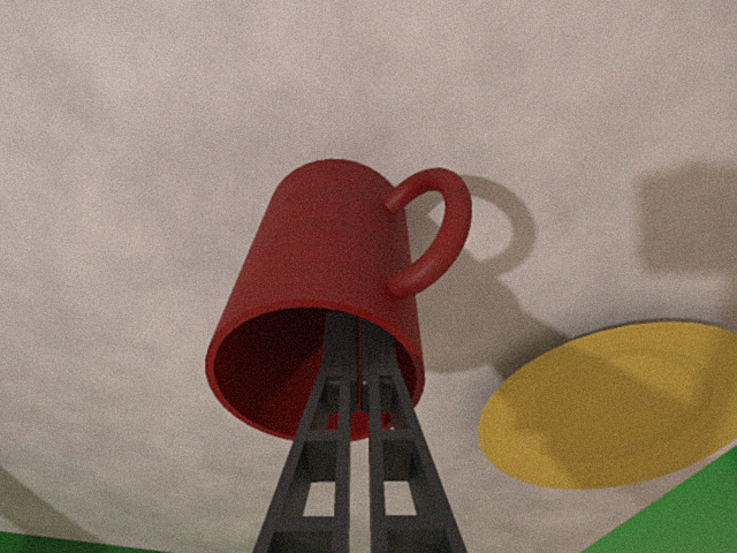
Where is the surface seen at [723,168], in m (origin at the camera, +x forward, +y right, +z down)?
(0.217, 0.180, -0.055)

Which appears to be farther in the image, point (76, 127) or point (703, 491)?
point (703, 491)

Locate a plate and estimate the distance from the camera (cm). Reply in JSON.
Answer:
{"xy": [615, 407], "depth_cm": 32.9}

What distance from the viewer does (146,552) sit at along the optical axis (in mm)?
506

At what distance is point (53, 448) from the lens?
380 millimetres

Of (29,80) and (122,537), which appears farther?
(122,537)

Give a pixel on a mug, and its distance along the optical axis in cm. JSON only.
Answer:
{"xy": [335, 265], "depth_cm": 14.4}

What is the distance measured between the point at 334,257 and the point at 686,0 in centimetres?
17.9

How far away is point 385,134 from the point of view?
209mm

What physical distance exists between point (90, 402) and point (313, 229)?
292 millimetres

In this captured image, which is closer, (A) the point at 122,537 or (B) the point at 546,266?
(B) the point at 546,266

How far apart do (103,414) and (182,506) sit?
15.8 cm

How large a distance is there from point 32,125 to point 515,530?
21.35 inches

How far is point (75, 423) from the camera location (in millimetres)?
357

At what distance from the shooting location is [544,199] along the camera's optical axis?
229 millimetres

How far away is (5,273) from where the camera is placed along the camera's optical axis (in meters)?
0.263

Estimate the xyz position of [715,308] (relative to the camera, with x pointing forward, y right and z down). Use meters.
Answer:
(0.273, 0.221, 0.020)

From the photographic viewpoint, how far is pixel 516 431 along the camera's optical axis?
34.1cm

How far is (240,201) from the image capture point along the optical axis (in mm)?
231
